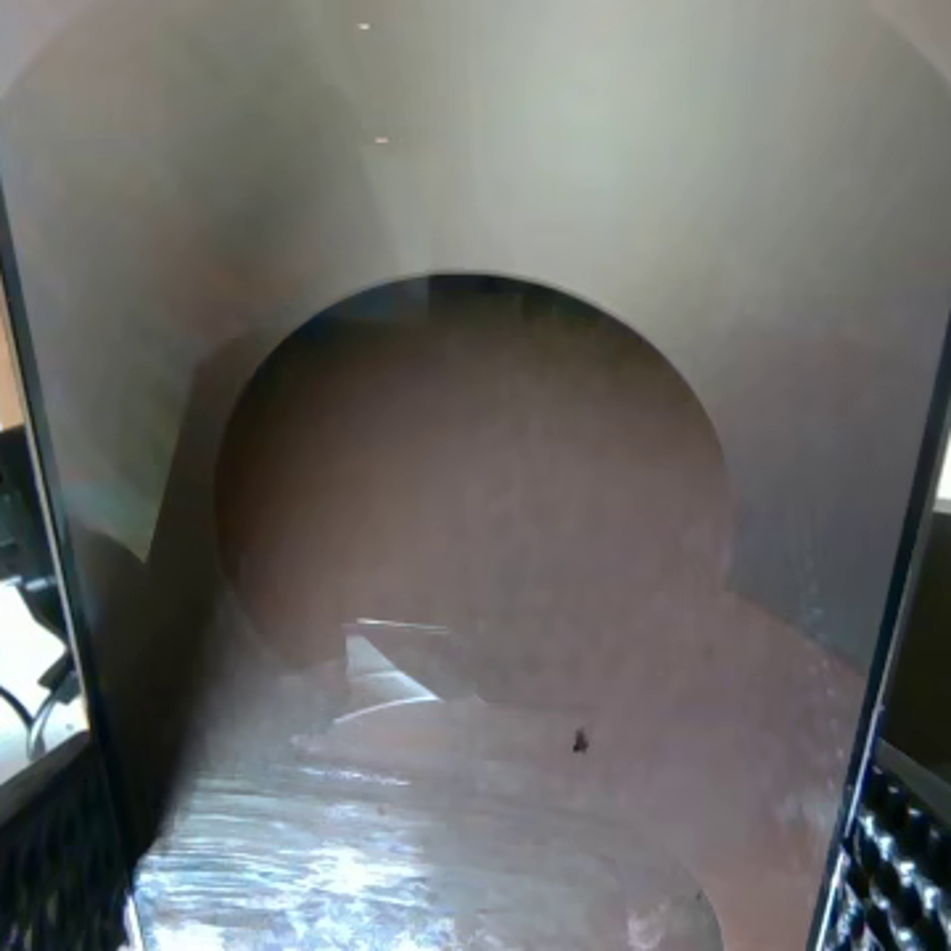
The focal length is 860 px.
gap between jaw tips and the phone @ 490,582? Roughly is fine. About 1 inch straight-line.
